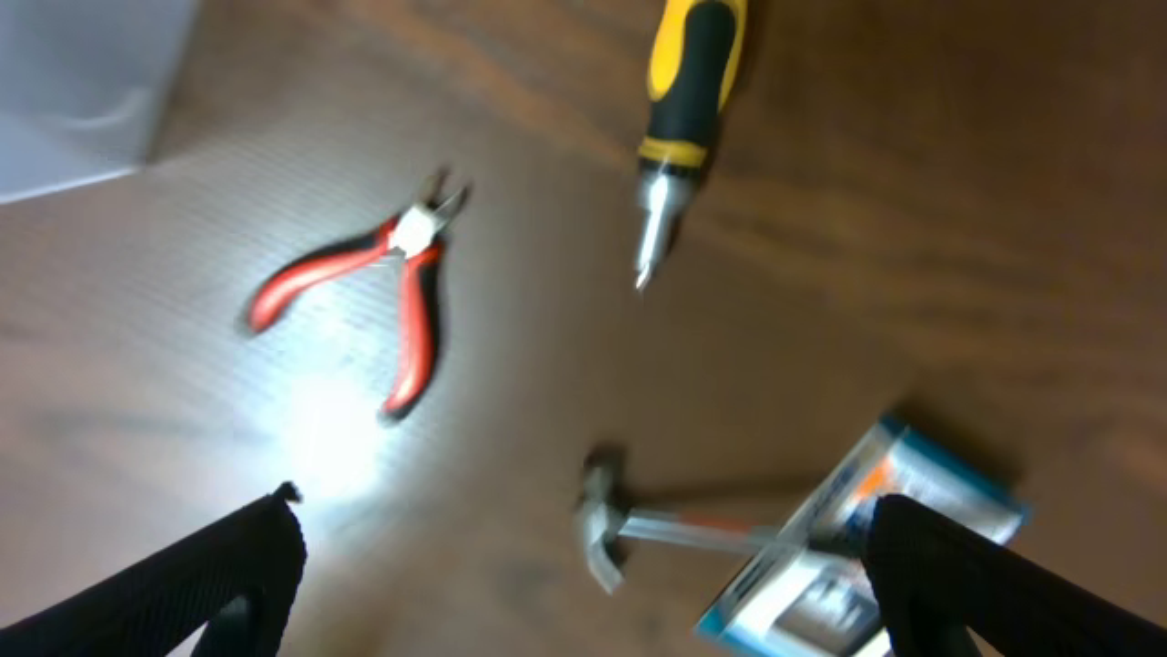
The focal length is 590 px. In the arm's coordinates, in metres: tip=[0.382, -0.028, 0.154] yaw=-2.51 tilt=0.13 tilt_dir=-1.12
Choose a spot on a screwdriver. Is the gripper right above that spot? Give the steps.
Screwdriver: at (702, 83)
Spot straight below the gripper: (571, 292)
Gap right in the image ≈ 0.045 m
Gap up in the image ≈ 0.081 m
Image right, in the arm's axes = (cos(yaw), sin(yaw)) = (cos(-2.51), sin(-2.51)) = (-0.807, -0.590)
Image up, in the arm's axes = (-sin(yaw), cos(yaw)) = (0.590, -0.807)
Move = gap right × image right + gap up × image up = 0.045 × (-0.807, -0.590) + 0.081 × (0.590, -0.807) = (0.011, -0.092) m
Goal = tip + move = (0.382, -0.028) + (0.011, -0.092) = (0.393, -0.120) m
Distance to move = √(0.011² + (-0.092)²) = 0.093 m
Lined up (within 0.02 m)? 0.093 ≥ 0.02, so no
